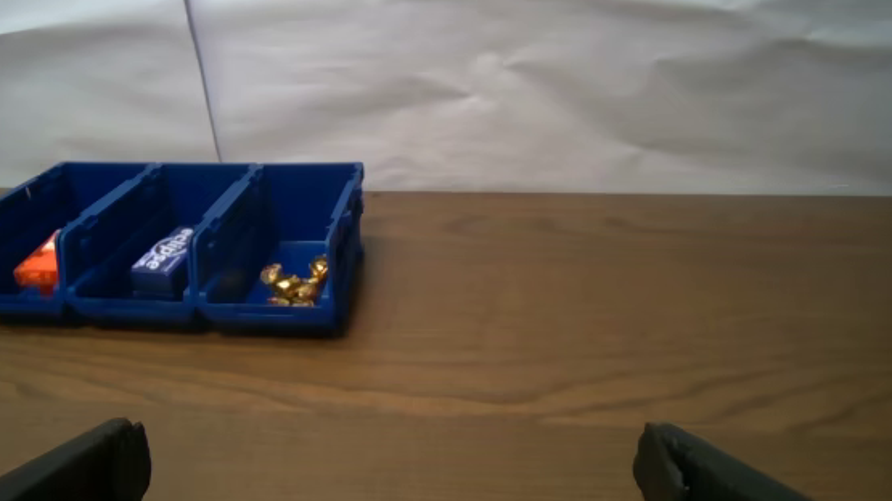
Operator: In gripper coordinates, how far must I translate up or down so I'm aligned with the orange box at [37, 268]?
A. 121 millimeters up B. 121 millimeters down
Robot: B.
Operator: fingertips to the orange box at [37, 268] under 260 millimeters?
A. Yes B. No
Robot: B.
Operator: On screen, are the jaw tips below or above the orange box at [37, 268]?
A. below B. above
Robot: A.
